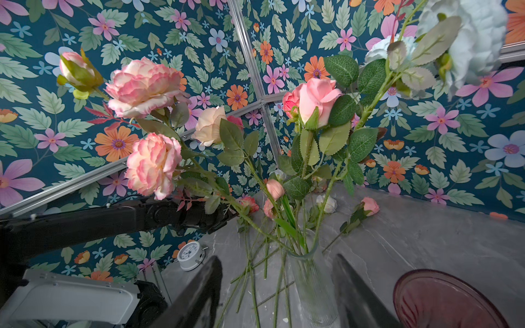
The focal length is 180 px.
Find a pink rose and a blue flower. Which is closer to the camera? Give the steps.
Pink rose: pixel (154, 160), depth ≈ 19.0 cm
Blue flower: pixel (88, 145), depth ≈ 58.2 cm
Depths: 19.0 < 58.2
Closer to the camera: pink rose
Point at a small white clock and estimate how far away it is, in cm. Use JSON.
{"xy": [192, 254], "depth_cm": 65.3}
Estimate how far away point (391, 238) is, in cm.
53.4
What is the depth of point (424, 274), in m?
0.247
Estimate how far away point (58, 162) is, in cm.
54.4
